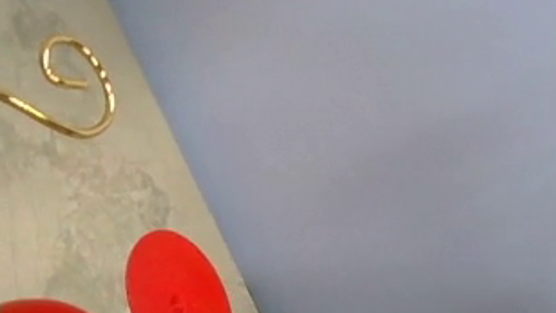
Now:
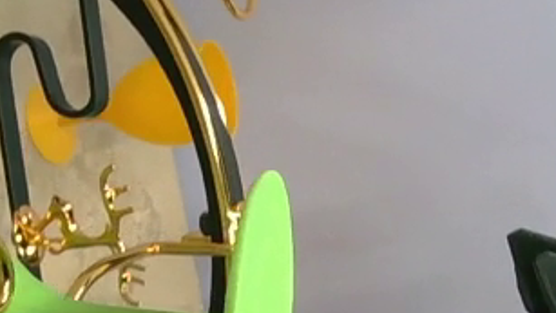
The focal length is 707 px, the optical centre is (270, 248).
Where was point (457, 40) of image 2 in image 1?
out of view
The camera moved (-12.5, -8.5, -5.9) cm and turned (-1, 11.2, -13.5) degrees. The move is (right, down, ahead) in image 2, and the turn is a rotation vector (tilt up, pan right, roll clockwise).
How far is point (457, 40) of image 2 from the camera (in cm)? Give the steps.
Match in image 1: out of view, so can't triangulate
Depth by eye ≈ 80.4 cm
